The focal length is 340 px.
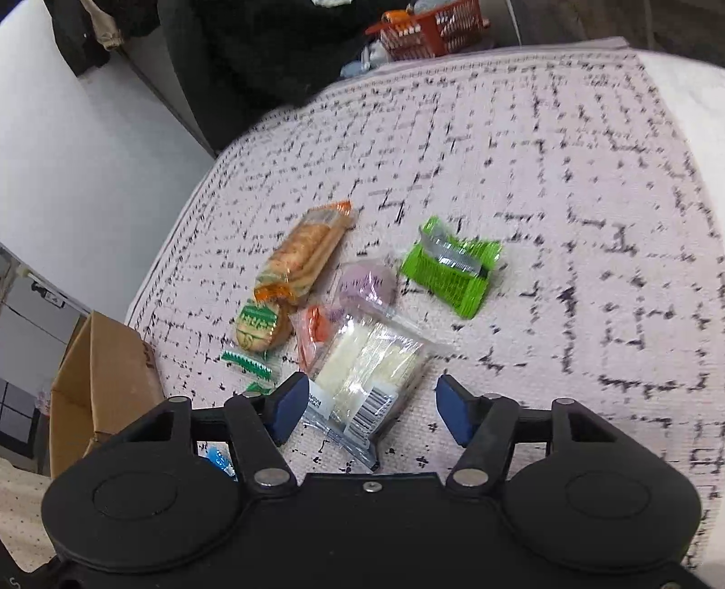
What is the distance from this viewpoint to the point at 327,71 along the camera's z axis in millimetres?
459

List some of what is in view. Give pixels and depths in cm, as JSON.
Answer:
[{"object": "lime green packet", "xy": [448, 271], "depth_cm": 18.4}, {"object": "purple snack", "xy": [364, 282], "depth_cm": 21.0}, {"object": "orange cracker pack", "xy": [303, 258], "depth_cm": 24.0}, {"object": "cloth-covered table", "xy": [566, 181], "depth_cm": 19.7}, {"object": "green-printed cookie", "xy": [258, 326], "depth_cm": 25.0}]

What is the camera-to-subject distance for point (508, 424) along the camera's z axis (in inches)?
3.00

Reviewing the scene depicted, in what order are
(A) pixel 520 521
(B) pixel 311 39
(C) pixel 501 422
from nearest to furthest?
1. (A) pixel 520 521
2. (C) pixel 501 422
3. (B) pixel 311 39

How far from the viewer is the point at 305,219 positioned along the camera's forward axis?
0.268 m

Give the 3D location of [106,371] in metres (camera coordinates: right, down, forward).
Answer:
(-0.251, 0.069, 0.240)

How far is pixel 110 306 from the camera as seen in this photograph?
1069 mm

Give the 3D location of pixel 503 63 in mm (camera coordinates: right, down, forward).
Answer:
(152, -272, 301)

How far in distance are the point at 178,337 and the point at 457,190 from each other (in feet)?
1.058

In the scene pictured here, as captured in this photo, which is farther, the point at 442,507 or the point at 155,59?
the point at 155,59

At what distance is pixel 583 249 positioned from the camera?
0.562ft

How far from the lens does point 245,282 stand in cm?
31.7

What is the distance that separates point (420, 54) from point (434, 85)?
0.124 m

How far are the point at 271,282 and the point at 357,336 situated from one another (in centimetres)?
9.0

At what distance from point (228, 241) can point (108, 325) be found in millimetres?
178

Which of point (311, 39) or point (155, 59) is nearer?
point (311, 39)

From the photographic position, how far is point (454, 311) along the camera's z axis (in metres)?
0.192

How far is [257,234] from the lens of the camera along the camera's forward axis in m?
0.345
